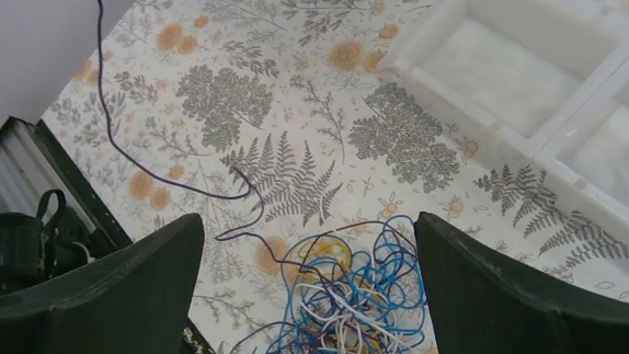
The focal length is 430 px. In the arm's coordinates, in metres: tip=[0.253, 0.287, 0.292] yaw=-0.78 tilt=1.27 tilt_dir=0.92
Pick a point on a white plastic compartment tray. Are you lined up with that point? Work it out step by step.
White plastic compartment tray: at (529, 57)
Spot straight below the gripper: (426, 290)
Gap right in the picture ≈ 0.118 m
Gap up in the picture ≈ 0.212 m
Picture right, in the arm's axes = (cos(yaw), sin(yaw)) = (cos(-0.78), sin(-0.78)) = (0.711, -0.703)
Picture up, in the arm's axes = (-sin(yaw), cos(yaw)) = (0.703, 0.711)
Move = gap right * picture right + gap up * picture up = 0.118 * (0.711, -0.703) + 0.212 * (0.703, 0.711) = (0.233, 0.068) m
New position = tip + move = (0.253, 0.287) + (0.233, 0.068) = (0.486, 0.355) m
Distance to move = sqrt(0.233^2 + 0.068^2) = 0.243 m
Lined up (within 0.02 m)? 0.243 >= 0.02, so no
